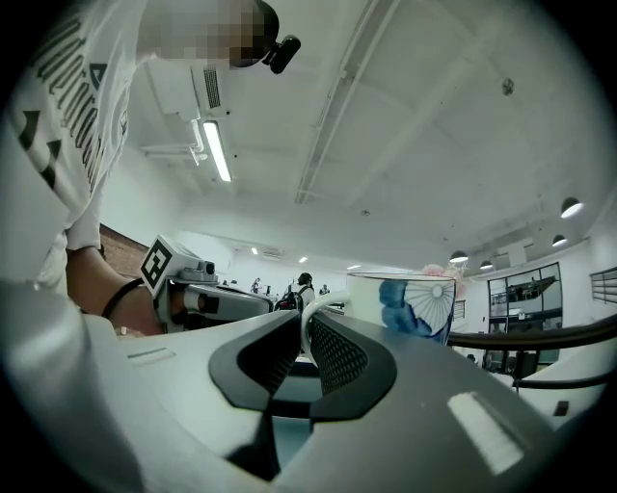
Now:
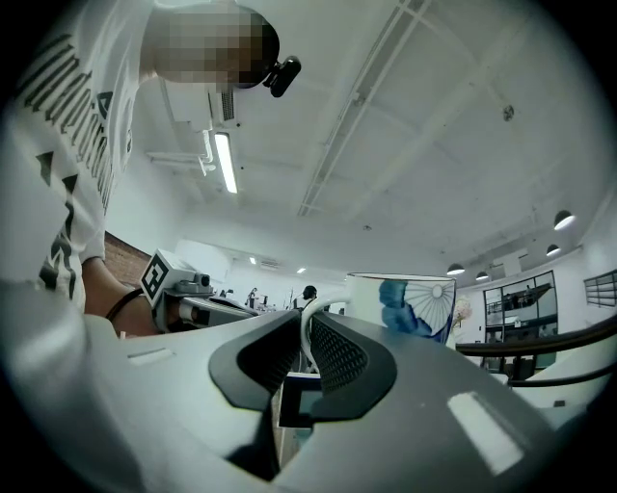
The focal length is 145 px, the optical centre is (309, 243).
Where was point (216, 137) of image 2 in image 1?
[205, 125]
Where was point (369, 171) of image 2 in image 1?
[365, 154]
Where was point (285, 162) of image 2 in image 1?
[278, 147]
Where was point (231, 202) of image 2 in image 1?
[227, 191]
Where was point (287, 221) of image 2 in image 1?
[284, 209]
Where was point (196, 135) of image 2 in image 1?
[185, 125]
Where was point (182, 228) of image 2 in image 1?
[181, 220]
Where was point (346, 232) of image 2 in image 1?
[345, 218]
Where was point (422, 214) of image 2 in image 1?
[423, 198]
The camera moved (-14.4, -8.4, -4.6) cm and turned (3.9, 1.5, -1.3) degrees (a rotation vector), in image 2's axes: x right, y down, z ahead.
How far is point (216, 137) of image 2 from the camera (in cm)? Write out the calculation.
Same point in image 1: (205, 125)
Lens distortion: too large to triangulate
Estimated depth ~ 136.7 cm
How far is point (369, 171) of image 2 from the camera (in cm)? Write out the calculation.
Same point in image 1: (365, 154)
Lens distortion: too large to triangulate
Estimated depth ~ 246.0 cm
